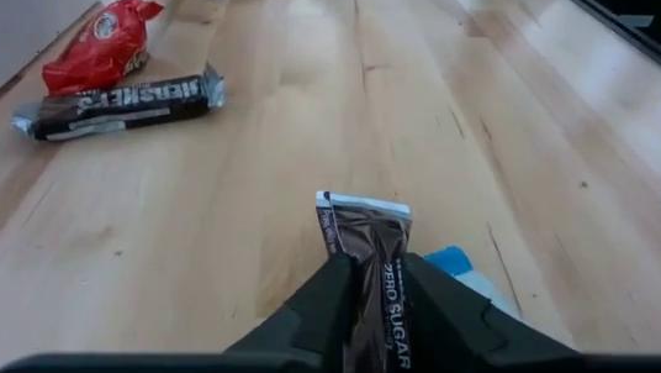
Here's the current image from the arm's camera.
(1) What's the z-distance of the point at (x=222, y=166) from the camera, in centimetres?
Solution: About 15.9 cm.
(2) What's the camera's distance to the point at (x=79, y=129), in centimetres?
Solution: About 16.7 cm.
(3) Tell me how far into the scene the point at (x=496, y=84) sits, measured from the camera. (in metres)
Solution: About 0.216 m.
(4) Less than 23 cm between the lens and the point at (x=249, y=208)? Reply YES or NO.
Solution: YES.
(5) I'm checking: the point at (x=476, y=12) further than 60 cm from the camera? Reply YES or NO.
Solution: NO.
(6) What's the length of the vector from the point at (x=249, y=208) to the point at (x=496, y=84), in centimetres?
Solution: About 15.3 cm.
